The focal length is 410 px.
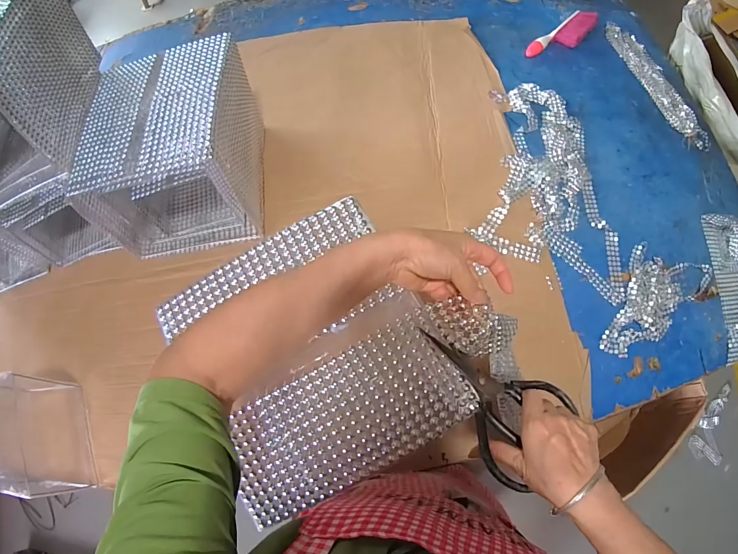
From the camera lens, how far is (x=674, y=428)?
927mm

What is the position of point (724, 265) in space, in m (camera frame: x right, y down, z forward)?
(0.735, -0.016, 0.603)

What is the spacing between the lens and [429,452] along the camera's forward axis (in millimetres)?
569

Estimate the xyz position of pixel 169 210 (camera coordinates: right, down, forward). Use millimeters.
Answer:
(-384, -119, 694)

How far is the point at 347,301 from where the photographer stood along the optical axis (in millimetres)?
339

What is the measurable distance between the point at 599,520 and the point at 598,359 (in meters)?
0.41

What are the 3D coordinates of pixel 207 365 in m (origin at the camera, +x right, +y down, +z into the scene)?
(-0.121, 0.064, 0.276)

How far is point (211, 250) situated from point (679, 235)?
915 mm

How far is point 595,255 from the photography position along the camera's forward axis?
2.145 ft

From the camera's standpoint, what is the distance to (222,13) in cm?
86.5

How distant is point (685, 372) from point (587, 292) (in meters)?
0.27

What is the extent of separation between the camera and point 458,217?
2.263 feet

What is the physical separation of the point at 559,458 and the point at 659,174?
0.72 metres

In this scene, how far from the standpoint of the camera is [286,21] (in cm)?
85.1

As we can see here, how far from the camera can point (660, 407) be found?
1.00 meters

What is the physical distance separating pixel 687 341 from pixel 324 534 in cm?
72.8

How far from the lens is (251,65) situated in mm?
789
